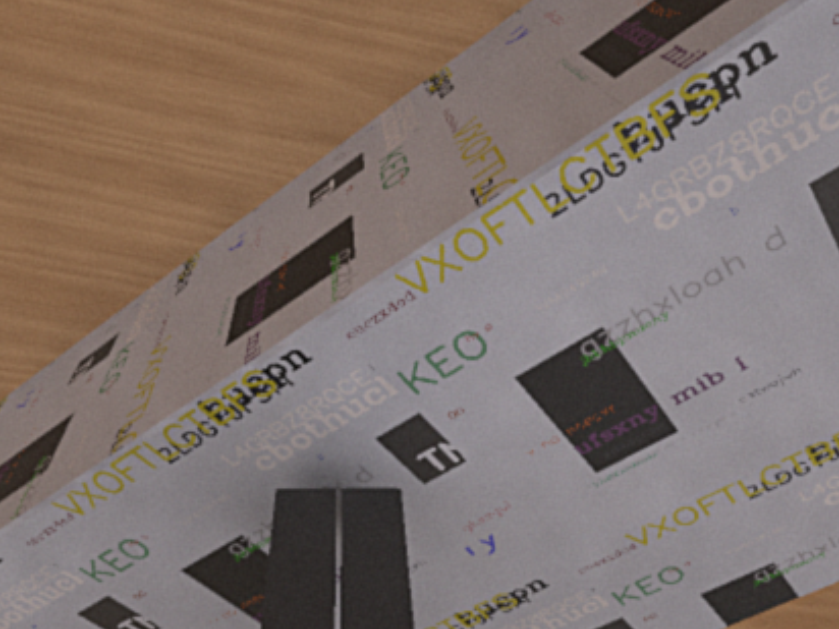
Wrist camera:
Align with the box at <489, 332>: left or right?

right

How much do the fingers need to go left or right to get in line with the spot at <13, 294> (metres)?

0.074 left

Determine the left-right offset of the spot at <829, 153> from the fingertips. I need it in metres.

0.058 right

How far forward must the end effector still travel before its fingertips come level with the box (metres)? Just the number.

0.005

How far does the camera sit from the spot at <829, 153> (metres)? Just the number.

0.077

